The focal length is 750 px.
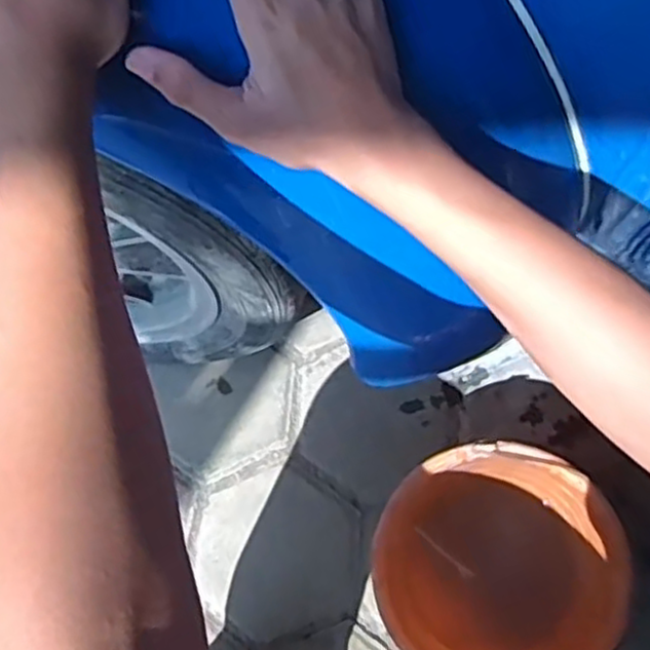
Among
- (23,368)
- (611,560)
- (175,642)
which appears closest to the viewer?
(175,642)

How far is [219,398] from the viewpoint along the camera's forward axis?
93.8 centimetres

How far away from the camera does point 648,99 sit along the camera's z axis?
50.5 centimetres

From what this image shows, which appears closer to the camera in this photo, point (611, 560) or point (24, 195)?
point (24, 195)

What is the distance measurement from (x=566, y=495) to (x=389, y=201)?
0.493 meters

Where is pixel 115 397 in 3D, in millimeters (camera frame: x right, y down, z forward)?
(-78, 27, 278)

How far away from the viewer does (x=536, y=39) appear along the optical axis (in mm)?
492

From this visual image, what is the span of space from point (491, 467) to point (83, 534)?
1.968 feet

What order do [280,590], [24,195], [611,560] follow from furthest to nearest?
[280,590], [611,560], [24,195]

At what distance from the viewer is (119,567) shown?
24.1cm

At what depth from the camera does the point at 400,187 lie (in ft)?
1.263

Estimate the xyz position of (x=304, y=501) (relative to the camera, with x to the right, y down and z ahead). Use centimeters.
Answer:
(-2.5, 21.4, 90.2)

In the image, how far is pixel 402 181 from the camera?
38.3cm

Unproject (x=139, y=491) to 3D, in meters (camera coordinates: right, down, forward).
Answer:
(-0.066, 0.059, 0.263)

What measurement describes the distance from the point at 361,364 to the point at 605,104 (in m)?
0.303

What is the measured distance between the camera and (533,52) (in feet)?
1.631

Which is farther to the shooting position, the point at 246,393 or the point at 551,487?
the point at 246,393

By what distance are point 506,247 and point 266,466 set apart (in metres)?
0.599

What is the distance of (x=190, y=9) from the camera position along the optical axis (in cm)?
37.5

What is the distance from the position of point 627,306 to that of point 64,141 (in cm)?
27.4

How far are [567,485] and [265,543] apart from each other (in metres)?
0.358

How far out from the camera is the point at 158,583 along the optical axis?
0.247 m

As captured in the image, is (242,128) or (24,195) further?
(242,128)
